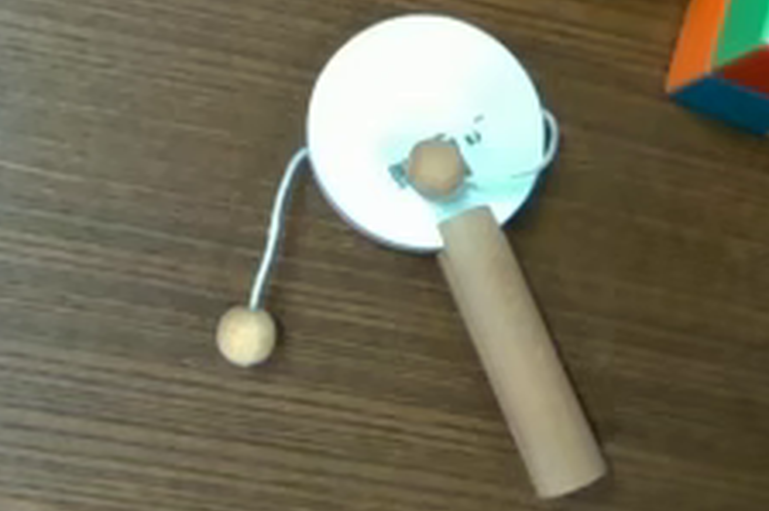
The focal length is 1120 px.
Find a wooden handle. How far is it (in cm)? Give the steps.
Pixel: (526, 378)
Edges: (457, 213), (575, 487)
Size in pixels = √((575 - 457)² + (487 - 213)²) = 298 px
Physical size ≈ 5.8 cm
Depth = focal length · physical size / size in pixels = 1120 · 5.8 / 298 = 21.8 cm
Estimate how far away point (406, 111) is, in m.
0.235
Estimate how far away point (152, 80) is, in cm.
23.8
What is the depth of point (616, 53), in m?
0.254
